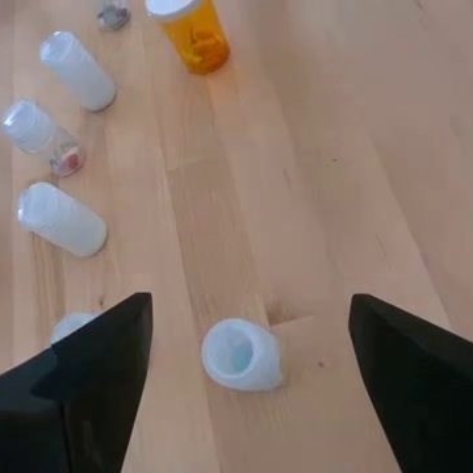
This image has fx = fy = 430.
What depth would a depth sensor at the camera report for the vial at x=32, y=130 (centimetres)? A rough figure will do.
30 cm
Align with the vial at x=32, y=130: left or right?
Left
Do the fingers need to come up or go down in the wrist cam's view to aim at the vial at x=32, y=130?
Up
